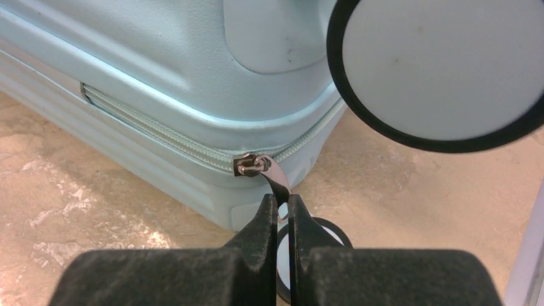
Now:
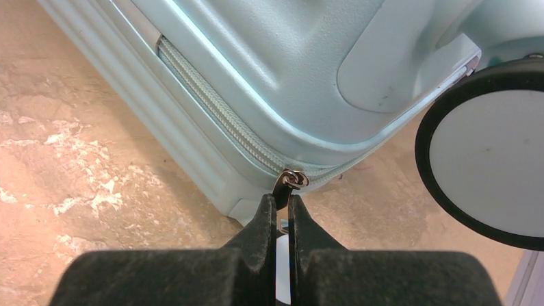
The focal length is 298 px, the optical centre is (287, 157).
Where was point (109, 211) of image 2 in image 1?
[79, 215]
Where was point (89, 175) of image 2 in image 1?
[60, 189]
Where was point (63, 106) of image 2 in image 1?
[35, 138]
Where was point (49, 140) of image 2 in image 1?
[24, 168]
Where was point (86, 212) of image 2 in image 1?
[59, 220]
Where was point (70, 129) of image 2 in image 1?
[42, 154]
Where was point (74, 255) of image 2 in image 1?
[51, 258]
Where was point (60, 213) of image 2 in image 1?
[36, 225]
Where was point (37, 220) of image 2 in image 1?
[16, 234]
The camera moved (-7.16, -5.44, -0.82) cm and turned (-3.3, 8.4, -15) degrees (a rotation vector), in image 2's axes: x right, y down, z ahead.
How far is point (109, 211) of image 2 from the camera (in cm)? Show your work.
Match in image 1: (79, 215)
Lens distortion: small
With the camera's turn undone = (79, 215) rotated by (3.3, -8.4, 15) degrees = (1, 135)
Disparity in x = 1 - 109 = -108 px
Pixels from centre = 1 - 287 = -286 px
Depth = (focal length * move right - pixels from centre * move ahead) / disparity = (298 * (-7.16) - (-286) * (-0.82)) / (-108) = (-2133.68 - 234.52) / (-108) = -2368.2 / (-108) = 21.9 cm
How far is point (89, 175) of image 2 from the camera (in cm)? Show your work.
Match in image 1: (60, 189)
Lens distortion: small
With the camera's turn undone = (60, 189) rotated by (3.3, -8.4, 15) degrees = (-17, 101)
Disparity in x = -17 - 89 = -106 px
Pixels from centre = -17 - 287 = -304 px
Depth = (focal length * move right - pixels from centre * move ahead) / disparity = (298 * (-7.16) - (-304) * (-0.82)) / (-106) = (-2133.68 - 249.28) / (-106) = -2382.96 / (-106) = 22.5 cm
